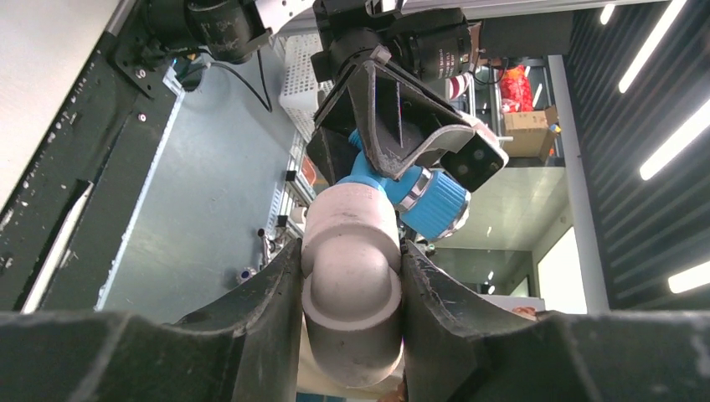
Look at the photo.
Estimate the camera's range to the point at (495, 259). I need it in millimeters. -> Around 5017 mm
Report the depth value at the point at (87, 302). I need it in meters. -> Around 0.388 m
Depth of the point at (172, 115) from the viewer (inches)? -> Around 20.2 in
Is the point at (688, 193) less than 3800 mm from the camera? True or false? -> True
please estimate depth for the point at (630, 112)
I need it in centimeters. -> Around 322.0 cm
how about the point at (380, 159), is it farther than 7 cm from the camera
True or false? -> True
